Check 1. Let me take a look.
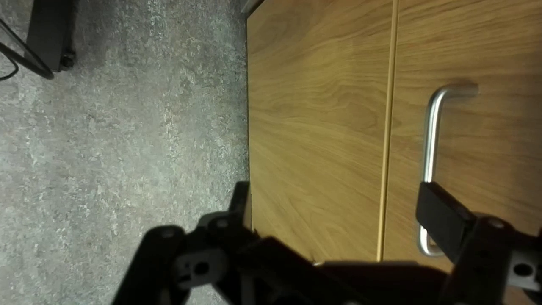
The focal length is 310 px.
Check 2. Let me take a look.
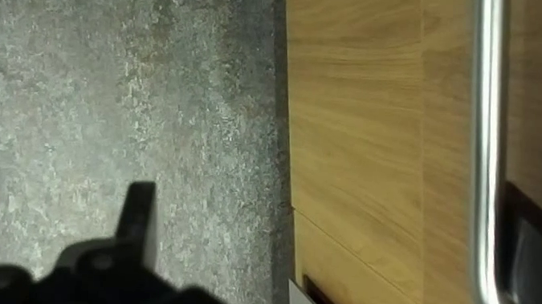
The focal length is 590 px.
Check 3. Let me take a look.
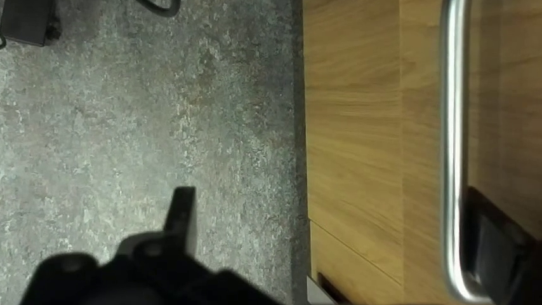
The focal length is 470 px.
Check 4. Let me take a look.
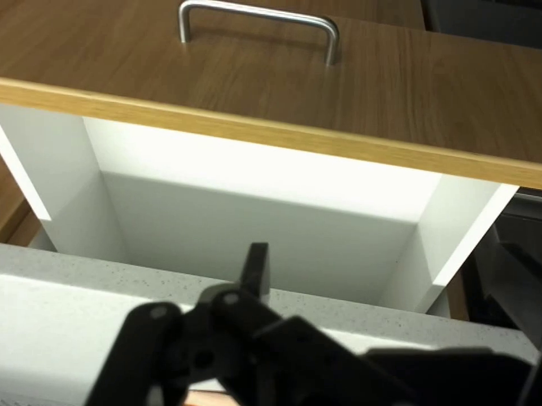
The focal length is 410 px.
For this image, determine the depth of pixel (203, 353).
0.116m

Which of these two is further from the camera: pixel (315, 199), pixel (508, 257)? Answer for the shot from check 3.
pixel (315, 199)

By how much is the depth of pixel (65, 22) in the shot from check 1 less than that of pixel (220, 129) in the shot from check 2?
0.211m

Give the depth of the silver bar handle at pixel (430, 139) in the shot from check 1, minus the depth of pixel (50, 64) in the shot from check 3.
-0.612m

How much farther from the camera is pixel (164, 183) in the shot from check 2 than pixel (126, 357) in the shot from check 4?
0.815m

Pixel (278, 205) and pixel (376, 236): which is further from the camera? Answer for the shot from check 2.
pixel (278, 205)

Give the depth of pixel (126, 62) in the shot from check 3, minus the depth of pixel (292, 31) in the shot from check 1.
0.351m

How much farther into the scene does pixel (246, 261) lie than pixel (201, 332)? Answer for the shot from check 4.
0.023m

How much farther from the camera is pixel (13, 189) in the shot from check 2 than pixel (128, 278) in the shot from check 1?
0.753m

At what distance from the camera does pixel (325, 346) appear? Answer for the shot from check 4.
0.089m

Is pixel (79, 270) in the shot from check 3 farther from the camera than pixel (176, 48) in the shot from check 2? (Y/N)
N

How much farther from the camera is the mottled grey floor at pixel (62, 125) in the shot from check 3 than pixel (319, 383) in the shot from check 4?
0.743m

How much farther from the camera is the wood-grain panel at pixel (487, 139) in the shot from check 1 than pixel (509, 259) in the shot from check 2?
0.033m

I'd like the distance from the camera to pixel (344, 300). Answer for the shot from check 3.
0.742m

